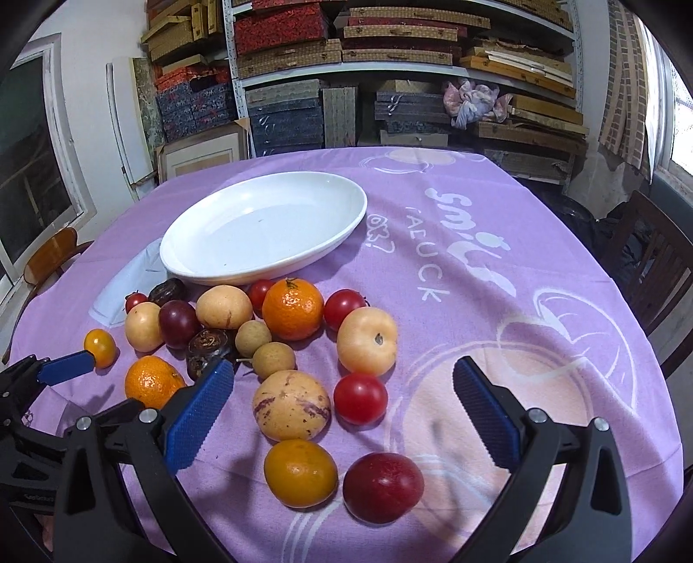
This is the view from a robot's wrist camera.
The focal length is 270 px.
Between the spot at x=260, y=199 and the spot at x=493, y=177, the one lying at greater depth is the spot at x=493, y=177.
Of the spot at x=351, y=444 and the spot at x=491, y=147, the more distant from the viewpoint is the spot at x=491, y=147.
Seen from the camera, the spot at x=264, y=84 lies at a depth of 1061 millimetres.
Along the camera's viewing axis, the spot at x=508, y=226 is 306 millimetres out.
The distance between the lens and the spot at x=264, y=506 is 108 millimetres.
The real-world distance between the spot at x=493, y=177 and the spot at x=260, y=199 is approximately 450 millimetres.
